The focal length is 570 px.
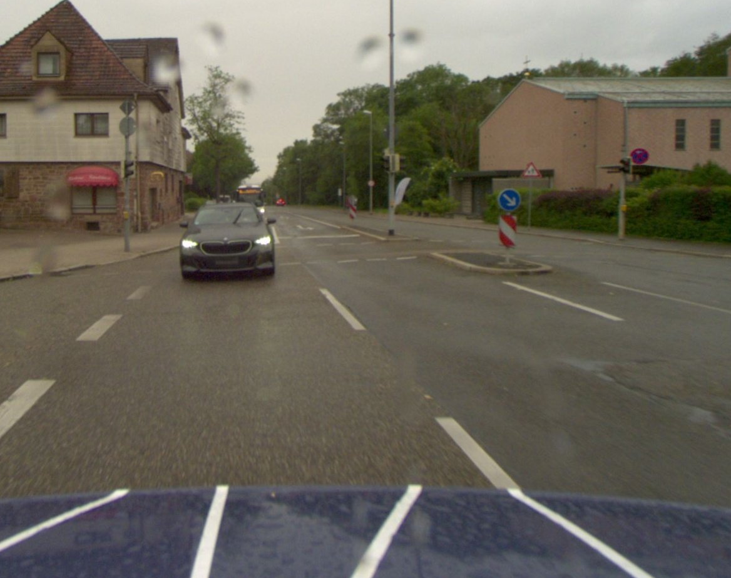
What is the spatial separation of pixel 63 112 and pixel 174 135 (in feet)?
37.3

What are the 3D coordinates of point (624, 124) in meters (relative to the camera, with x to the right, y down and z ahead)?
(18.08, -12.25, 46.28)

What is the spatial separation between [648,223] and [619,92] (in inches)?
1156

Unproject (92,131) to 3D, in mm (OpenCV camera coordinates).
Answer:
(-12182, -6848, 22795)

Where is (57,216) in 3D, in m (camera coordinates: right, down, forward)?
(-13.70, -2.99, 22.83)

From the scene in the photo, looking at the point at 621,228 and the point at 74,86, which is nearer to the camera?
the point at 74,86

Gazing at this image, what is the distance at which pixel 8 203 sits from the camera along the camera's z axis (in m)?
22.3

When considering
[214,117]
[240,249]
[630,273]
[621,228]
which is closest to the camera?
[240,249]

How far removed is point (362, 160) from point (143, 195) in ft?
154

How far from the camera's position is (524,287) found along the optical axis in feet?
38.4

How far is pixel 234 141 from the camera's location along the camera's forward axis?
42.3m

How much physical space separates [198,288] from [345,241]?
1190cm

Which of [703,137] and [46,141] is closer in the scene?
[46,141]

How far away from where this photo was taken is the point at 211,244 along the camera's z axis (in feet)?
33.9

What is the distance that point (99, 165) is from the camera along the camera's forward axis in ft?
75.3

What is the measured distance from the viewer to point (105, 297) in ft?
31.6

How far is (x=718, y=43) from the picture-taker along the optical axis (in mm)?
72621

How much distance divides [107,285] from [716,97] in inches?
2001

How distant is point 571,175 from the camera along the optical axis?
162ft

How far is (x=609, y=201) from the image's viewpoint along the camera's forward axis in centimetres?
2683

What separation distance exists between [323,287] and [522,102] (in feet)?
160

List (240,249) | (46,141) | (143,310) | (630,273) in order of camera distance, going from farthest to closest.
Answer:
(46,141) → (630,273) → (240,249) → (143,310)

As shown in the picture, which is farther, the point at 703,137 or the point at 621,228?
the point at 703,137
